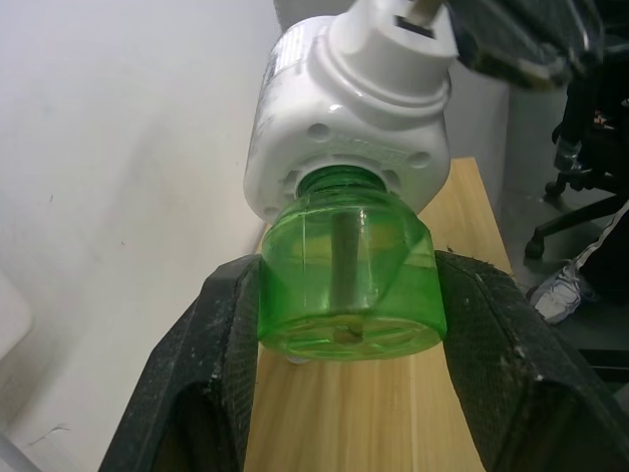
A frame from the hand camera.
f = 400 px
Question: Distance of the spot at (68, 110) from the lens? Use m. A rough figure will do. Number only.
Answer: 0.27

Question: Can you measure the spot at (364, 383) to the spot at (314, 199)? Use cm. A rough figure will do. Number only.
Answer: 27

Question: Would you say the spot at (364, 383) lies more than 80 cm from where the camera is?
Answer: No.

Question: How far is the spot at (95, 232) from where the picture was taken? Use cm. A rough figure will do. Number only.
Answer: 28

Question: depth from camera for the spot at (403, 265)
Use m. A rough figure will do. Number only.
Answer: 0.08

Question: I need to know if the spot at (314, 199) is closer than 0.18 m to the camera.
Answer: Yes.

